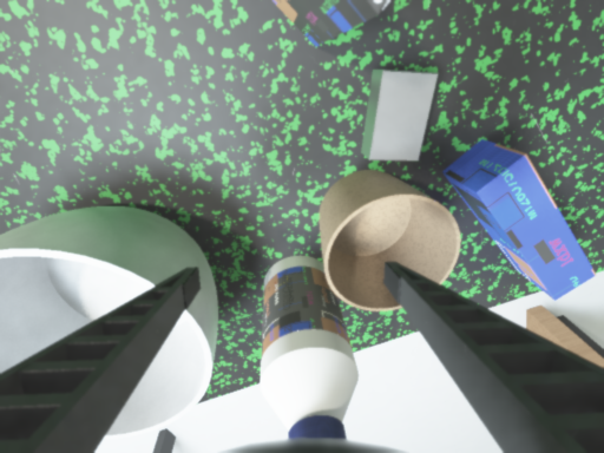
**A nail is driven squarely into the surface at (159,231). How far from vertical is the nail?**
Approximately 78°

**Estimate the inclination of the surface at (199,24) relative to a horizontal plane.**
Approximately 0°

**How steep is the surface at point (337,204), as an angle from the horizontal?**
Approximately 85°

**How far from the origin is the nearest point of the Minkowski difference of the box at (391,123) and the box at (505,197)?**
Approximately 0.034 metres

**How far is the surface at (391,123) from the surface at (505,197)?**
Approximately 0.087 metres

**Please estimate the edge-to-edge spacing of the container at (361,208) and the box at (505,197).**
Approximately 0.025 metres

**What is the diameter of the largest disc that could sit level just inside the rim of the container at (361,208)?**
Approximately 0.079 metres

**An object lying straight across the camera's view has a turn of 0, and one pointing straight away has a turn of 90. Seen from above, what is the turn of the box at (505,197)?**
Approximately 46°

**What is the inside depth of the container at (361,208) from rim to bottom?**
Approximately 0.056 metres

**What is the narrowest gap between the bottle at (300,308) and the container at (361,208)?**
Approximately 0.013 metres

